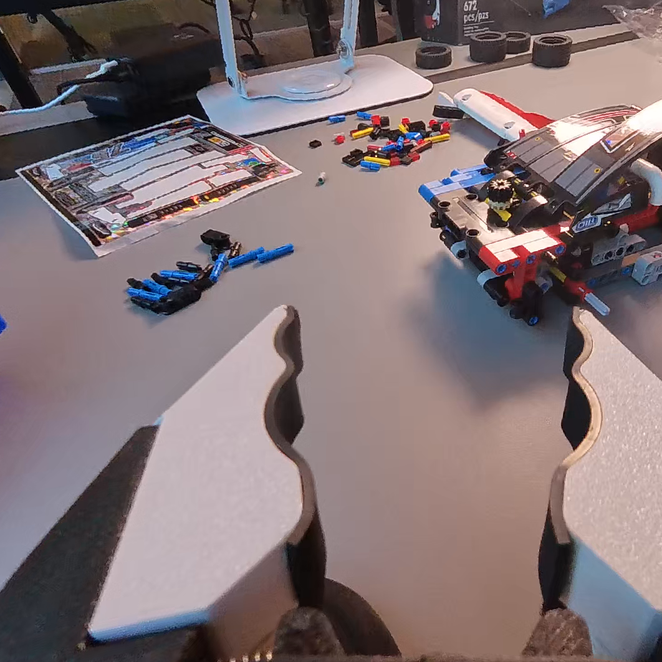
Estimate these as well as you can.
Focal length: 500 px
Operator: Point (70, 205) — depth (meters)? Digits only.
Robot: 0.436
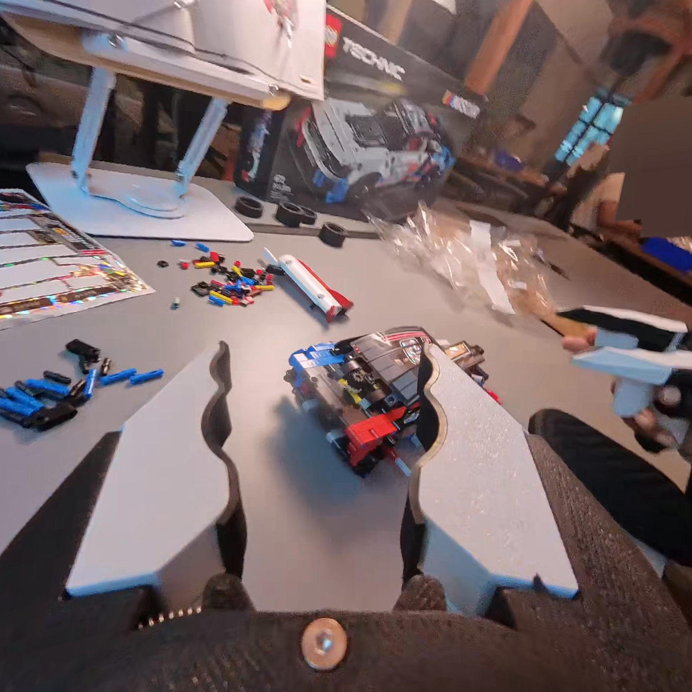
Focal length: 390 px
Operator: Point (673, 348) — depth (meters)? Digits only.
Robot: 0.365
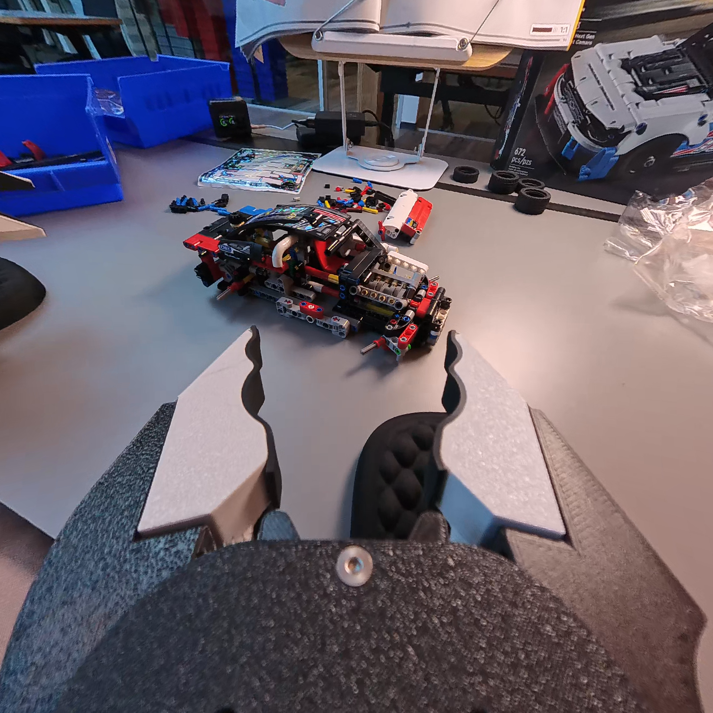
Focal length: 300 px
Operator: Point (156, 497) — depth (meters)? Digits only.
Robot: 0.064
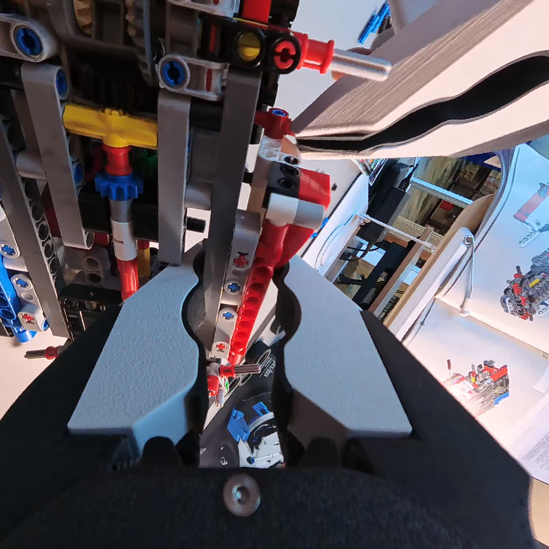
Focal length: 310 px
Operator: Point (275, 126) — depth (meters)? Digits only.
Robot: 0.103
